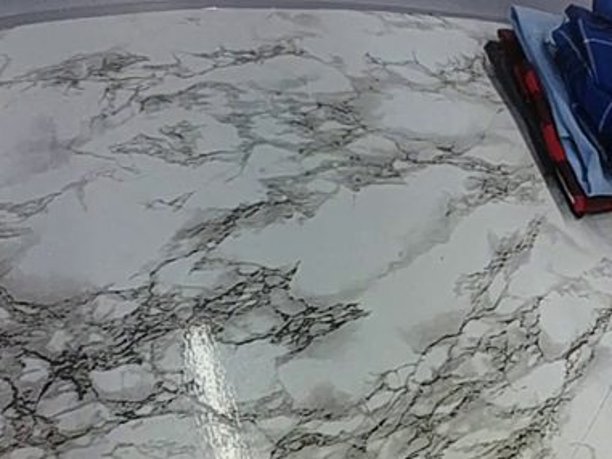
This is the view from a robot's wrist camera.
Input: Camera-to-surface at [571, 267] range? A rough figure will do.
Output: 42 centimeters
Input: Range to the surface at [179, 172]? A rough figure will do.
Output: 39 centimeters
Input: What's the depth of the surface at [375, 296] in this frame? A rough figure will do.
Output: 37 centimeters
